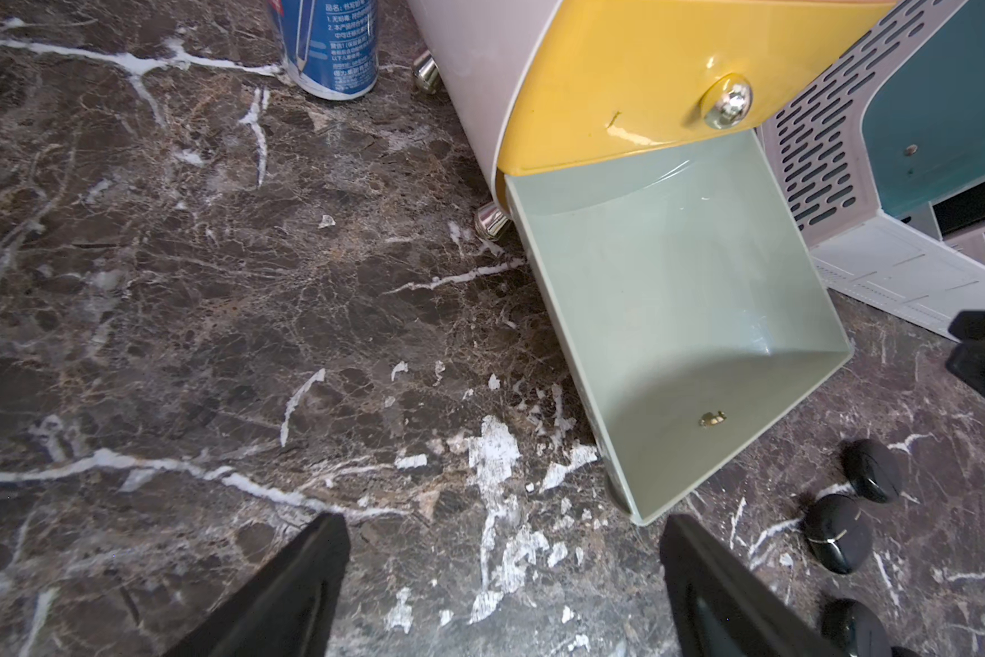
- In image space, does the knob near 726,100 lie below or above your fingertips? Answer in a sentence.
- The knob near 726,100 appears above the fingertips in the image.
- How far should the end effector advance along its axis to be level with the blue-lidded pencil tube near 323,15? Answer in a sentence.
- Depth-wise, along the approach, the blue-lidded pencil tube near 323,15 lies in front of the fingers by 203 millimetres.
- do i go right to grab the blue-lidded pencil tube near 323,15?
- No
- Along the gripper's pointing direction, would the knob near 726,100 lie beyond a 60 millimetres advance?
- Yes
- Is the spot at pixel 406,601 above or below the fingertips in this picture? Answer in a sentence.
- In the picture, the spot at pixel 406,601 is below the fingertips.
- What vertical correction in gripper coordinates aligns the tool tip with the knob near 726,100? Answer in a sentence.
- For the arm to point straight at the knob near 726,100, its up/down shift in gripper coordinates is 95 millimetres up.
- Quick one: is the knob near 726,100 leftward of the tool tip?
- No
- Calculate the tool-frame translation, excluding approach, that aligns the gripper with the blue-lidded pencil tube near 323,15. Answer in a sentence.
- Aligning the claw with the blue-lidded pencil tube near 323,15 in the gripper's own frame takes 103 millimetres to the left and 136 millimetres up.
